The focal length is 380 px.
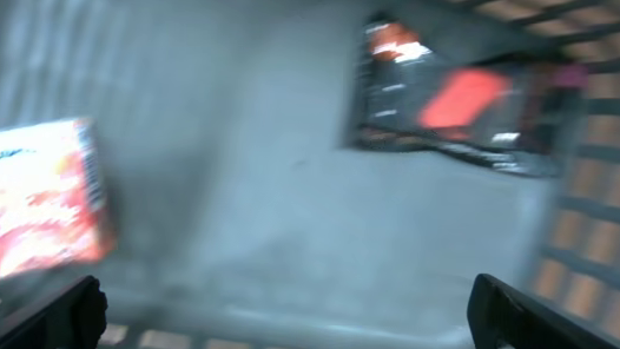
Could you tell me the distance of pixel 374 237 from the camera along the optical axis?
0.256 m

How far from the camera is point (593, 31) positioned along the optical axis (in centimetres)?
22.2

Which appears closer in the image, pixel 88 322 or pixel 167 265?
pixel 88 322

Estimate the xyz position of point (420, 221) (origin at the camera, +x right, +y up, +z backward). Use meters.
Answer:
(0.073, -0.031, -0.262)

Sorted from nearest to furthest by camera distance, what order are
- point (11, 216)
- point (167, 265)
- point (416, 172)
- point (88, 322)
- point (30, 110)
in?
point (88, 322), point (11, 216), point (30, 110), point (167, 265), point (416, 172)

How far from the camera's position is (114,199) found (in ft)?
0.710

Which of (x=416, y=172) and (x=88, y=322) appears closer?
(x=88, y=322)

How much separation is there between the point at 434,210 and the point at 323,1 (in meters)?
0.151

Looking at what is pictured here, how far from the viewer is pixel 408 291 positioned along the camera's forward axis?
10.59 inches

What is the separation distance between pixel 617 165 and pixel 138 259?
11.54 inches

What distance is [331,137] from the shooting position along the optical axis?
23.7 cm

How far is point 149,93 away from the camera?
8.25 inches

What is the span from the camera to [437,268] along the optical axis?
0.271 meters

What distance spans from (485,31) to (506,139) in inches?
2.78

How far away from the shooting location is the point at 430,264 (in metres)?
0.269

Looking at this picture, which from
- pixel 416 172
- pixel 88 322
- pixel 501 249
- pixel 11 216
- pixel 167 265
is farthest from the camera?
pixel 501 249

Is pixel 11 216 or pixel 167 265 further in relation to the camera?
pixel 167 265

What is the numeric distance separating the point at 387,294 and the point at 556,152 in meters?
0.148

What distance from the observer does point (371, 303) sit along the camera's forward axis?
265 millimetres

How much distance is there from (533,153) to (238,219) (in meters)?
0.198

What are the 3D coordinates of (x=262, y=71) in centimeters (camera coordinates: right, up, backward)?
(-2.8, 6.0, -22.1)

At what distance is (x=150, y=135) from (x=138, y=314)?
110mm

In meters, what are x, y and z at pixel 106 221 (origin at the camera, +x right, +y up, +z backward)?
(-0.113, -0.026, -0.206)
